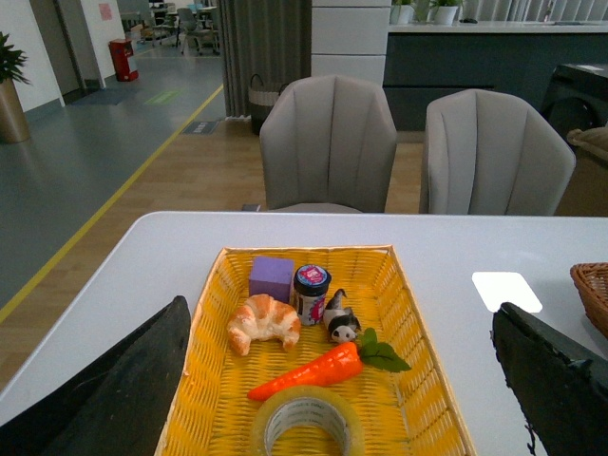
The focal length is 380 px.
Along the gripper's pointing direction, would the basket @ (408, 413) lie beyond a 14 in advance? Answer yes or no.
No

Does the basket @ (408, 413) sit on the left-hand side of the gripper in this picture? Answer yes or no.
No

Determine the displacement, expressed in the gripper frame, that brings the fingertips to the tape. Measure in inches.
1 in to the left, 11 in down and 7 in forward.

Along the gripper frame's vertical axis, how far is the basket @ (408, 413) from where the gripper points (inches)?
Around 13 in down, I think.

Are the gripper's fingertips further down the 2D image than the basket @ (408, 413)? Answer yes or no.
No.

